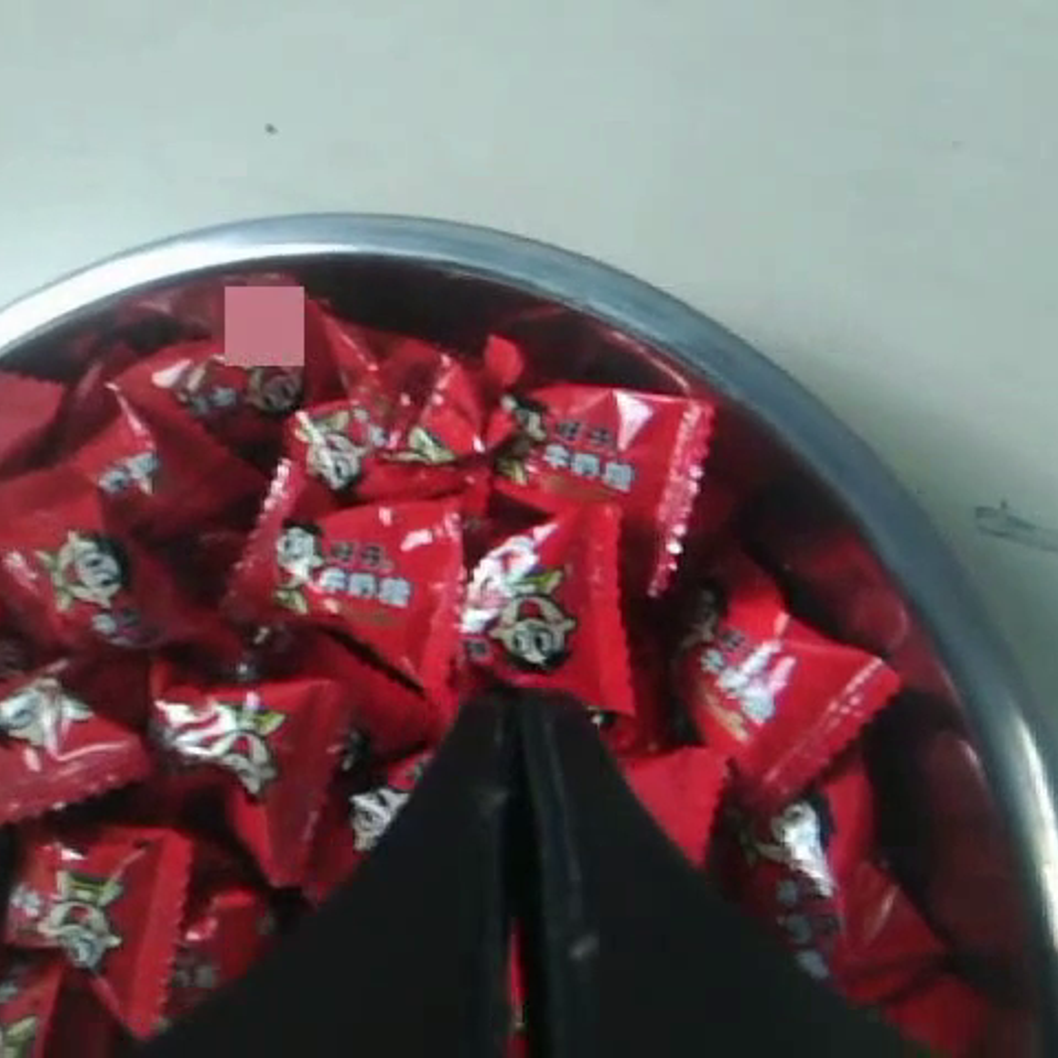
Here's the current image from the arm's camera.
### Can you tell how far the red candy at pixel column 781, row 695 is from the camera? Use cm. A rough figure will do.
~16 centimeters

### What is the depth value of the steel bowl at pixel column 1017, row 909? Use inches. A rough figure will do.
~5 inches

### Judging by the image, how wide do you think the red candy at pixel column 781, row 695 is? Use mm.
~29 millimeters

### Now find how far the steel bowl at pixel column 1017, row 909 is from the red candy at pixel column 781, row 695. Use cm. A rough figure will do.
~4 centimeters

